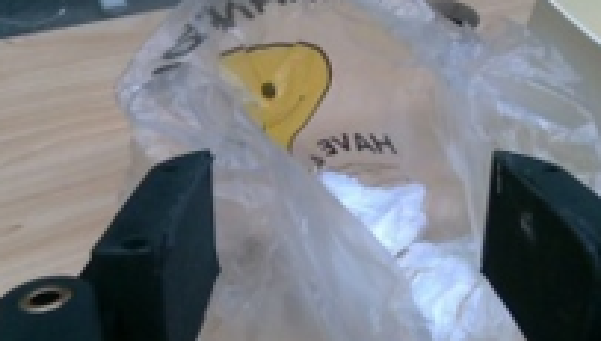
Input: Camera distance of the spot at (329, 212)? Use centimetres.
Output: 18.5 cm
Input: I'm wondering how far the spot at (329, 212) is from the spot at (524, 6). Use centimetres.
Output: 42.5 cm
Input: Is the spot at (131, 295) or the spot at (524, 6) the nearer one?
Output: the spot at (131, 295)
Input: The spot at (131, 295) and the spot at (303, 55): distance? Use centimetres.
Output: 20.4 cm
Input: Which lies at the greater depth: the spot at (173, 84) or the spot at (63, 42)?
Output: the spot at (63, 42)
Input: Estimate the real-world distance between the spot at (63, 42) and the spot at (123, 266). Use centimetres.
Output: 39.1 cm
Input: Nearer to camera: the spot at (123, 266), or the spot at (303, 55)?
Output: the spot at (123, 266)
